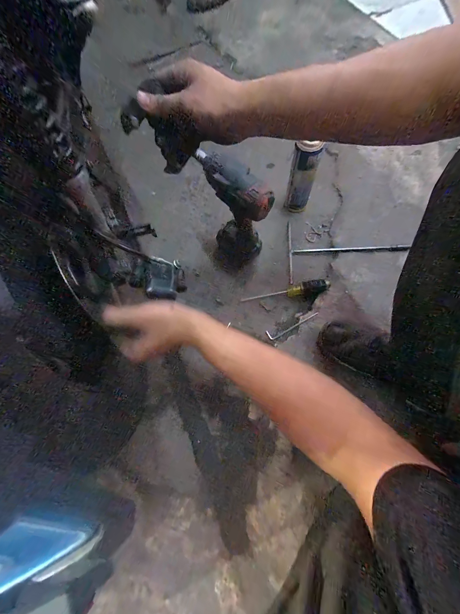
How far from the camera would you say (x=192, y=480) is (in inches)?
19.36

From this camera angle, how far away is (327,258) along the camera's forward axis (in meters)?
0.64

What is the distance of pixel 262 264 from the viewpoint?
0.64 metres

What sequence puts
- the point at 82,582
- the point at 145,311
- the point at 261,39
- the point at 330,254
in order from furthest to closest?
the point at 261,39 > the point at 330,254 > the point at 82,582 > the point at 145,311

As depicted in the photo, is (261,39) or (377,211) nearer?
(377,211)

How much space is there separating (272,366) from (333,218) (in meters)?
0.56

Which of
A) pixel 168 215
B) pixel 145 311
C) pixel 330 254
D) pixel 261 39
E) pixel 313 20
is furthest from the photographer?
pixel 261 39

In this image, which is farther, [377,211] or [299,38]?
[299,38]

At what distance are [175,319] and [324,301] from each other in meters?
0.44

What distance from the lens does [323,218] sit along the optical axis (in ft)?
2.22

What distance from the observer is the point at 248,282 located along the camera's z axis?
2.077 ft

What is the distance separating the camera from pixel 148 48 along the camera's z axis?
1.05m

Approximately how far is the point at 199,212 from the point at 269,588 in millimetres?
852

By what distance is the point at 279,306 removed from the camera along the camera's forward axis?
0.61 metres

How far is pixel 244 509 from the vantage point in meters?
0.47

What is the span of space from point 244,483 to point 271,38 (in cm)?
145.8

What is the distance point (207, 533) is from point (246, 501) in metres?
0.09

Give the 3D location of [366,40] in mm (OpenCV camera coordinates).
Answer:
(436, -850, 770)

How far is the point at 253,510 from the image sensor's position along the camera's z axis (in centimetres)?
46.6

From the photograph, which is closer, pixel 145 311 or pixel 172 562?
pixel 145 311

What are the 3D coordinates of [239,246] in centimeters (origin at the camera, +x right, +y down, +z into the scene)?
(2.6, -16.0, 63.9)

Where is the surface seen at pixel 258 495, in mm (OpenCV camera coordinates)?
(56, 369, 472)

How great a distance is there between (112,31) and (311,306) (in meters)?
1.46
